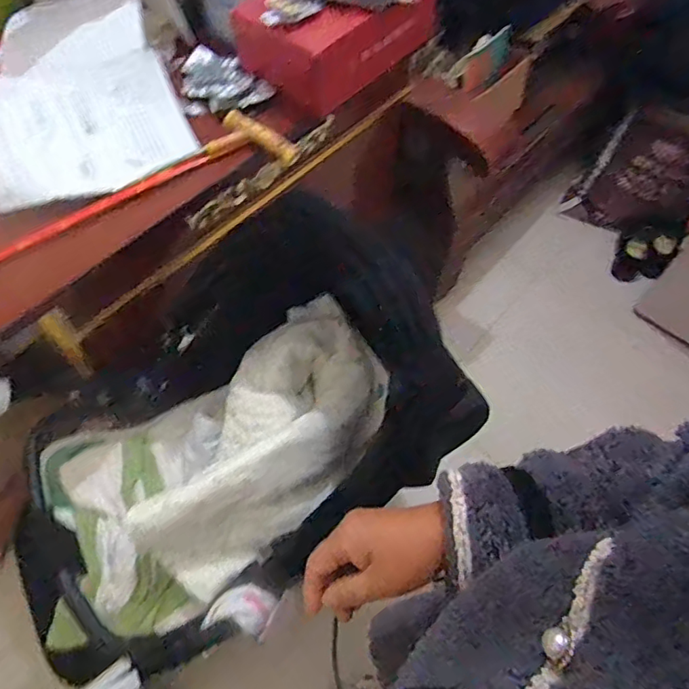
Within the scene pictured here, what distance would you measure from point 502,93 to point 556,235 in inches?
22.33

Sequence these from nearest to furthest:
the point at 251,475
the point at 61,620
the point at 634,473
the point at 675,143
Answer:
the point at 634,473 → the point at 251,475 → the point at 61,620 → the point at 675,143

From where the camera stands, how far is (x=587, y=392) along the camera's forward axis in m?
1.83

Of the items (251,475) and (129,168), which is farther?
(129,168)

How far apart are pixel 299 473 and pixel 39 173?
556 millimetres

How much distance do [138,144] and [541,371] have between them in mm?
1501

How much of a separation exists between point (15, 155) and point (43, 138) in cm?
4.8

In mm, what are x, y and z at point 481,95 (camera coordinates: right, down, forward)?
(304, -553, 1190)

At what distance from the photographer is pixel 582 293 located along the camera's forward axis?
1.60 metres

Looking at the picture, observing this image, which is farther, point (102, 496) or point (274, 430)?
point (102, 496)

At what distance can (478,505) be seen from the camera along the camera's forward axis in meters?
0.36

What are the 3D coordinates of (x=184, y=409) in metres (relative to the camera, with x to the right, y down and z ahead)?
(-0.266, 0.109, 0.890)

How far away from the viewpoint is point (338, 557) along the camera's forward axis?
0.38 meters

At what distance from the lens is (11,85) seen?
29.93 inches

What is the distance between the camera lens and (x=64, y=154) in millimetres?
774

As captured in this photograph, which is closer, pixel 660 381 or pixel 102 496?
pixel 102 496

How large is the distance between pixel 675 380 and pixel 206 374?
142.2cm

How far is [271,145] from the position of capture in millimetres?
806

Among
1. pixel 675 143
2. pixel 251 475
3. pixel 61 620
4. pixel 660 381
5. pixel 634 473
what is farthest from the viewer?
pixel 660 381

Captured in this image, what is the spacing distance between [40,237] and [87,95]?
241 millimetres

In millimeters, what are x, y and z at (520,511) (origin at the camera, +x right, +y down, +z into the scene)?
(120, 114, 365)

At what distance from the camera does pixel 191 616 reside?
771mm

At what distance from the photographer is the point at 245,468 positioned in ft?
2.33
